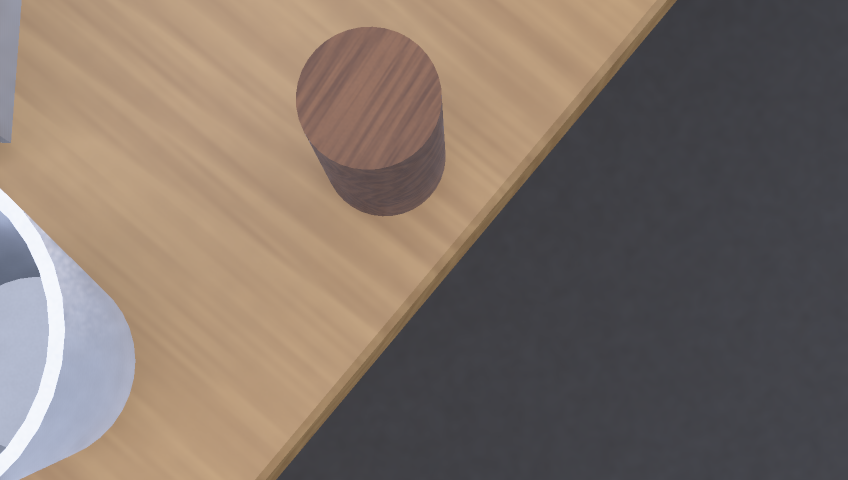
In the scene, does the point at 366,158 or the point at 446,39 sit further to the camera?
the point at 446,39

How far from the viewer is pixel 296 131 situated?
386 millimetres

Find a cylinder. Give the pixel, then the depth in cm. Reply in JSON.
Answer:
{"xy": [374, 119], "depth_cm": 31.7}

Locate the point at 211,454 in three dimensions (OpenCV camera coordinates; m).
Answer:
(-0.055, 0.056, 0.375)

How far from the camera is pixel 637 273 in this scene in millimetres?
1180

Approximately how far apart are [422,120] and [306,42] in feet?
0.275

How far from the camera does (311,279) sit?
1.248ft

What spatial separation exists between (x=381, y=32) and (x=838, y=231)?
3.052ft

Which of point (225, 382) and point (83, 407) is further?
point (225, 382)

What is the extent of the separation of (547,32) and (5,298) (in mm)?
160

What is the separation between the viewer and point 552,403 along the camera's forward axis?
1.168 meters

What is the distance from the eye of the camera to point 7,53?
0.382 meters

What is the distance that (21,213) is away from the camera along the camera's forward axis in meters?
0.275

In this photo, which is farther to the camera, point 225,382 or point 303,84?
point 225,382

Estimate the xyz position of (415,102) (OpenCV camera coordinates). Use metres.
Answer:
(-0.002, -0.030, 0.317)

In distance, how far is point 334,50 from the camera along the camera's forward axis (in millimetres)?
319

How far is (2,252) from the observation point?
13.83 inches

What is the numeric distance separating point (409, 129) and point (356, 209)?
70 mm
